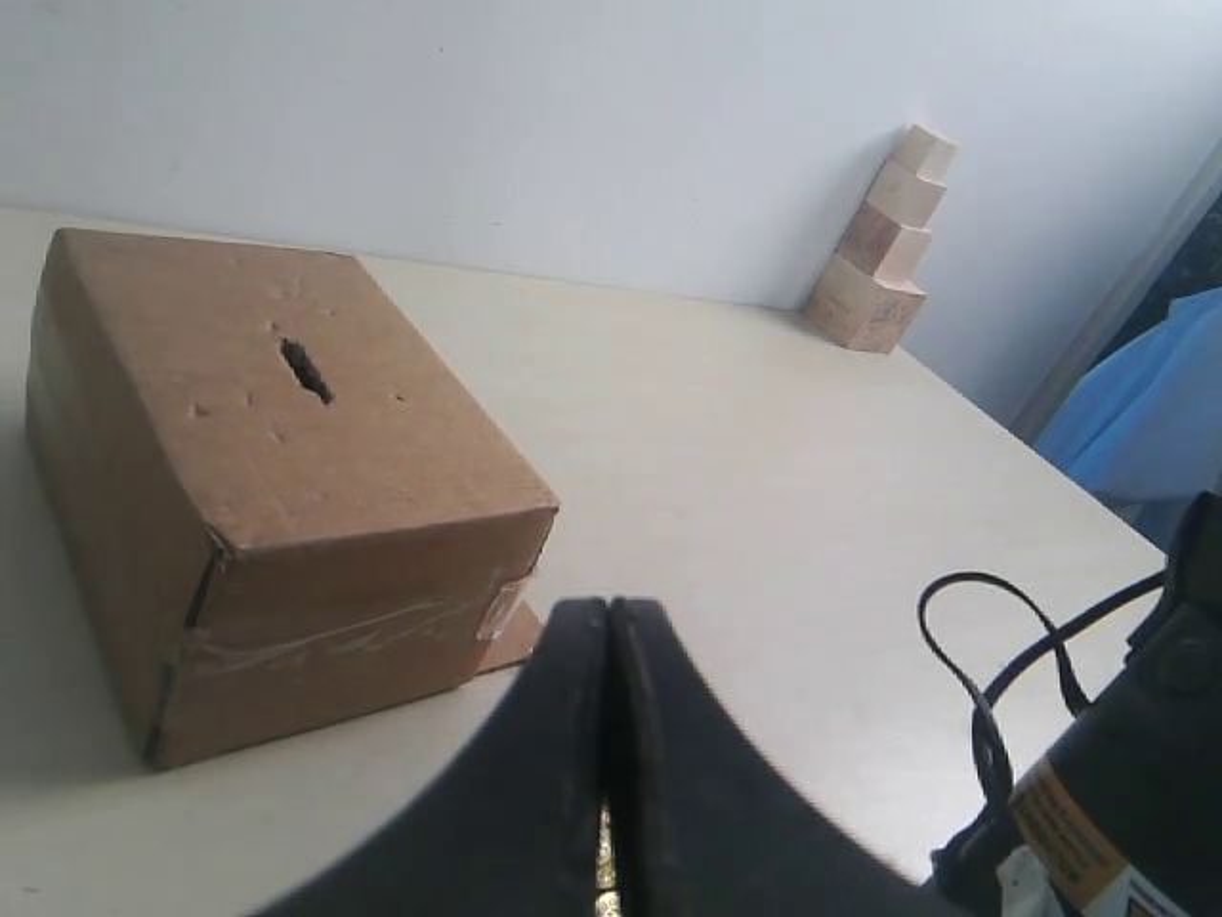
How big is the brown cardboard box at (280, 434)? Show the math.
Real size ≈ 21.2 cm
Edges: (214, 243), (375, 709)
Apparent size = sqrt((375 - 214)^2 + (709 - 243)^2) = 493 px
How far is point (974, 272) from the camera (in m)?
1.217
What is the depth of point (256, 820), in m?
0.321
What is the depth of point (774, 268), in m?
1.001
